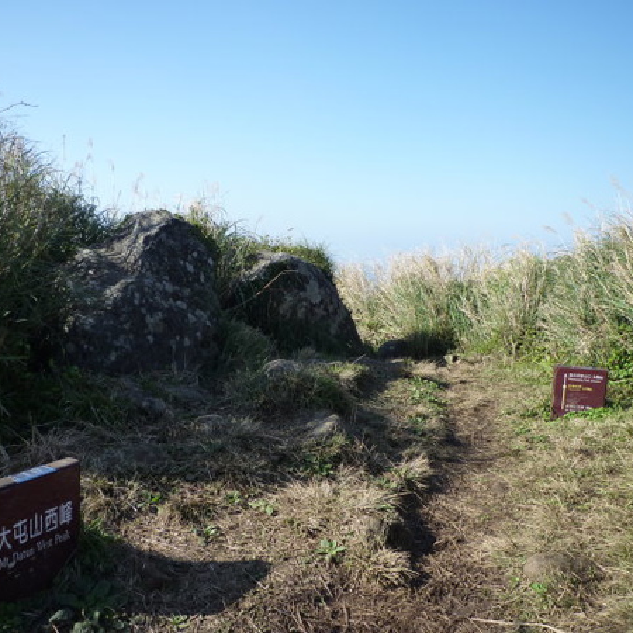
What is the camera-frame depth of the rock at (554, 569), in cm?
278.0
